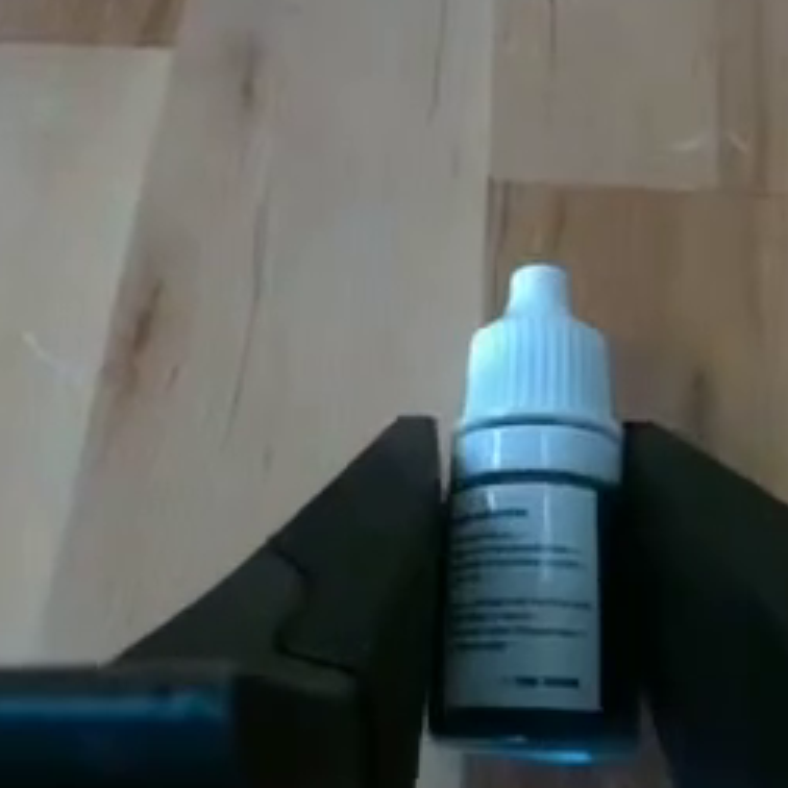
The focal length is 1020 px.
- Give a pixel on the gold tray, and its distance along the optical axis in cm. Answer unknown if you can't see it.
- unknown
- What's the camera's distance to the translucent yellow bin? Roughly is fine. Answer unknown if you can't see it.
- unknown
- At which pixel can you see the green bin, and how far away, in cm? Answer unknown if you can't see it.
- unknown
